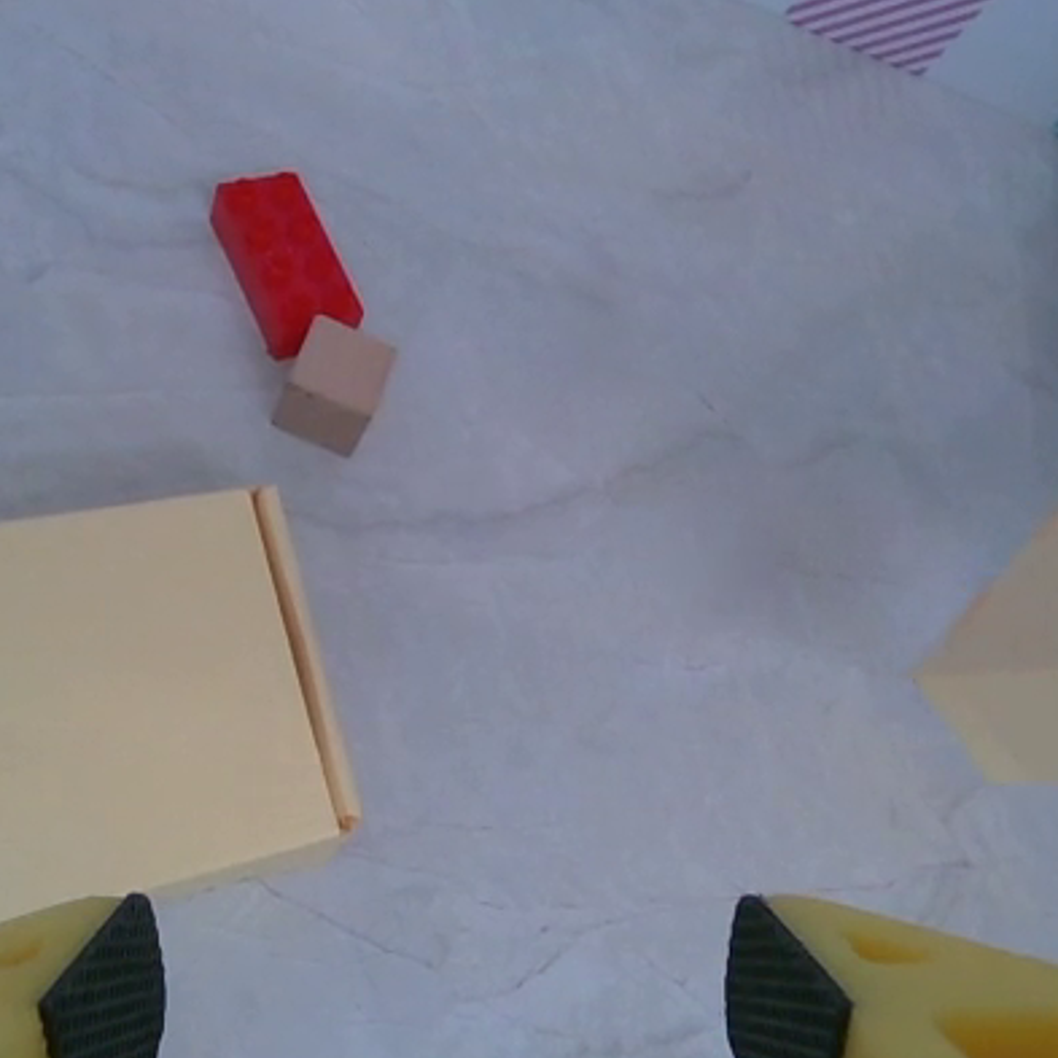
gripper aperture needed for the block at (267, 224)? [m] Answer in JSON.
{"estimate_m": 0.035}
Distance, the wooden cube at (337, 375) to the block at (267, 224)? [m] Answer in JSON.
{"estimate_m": 0.067}
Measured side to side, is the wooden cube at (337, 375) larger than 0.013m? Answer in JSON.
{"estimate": true}
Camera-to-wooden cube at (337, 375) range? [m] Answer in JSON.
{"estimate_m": 0.345}
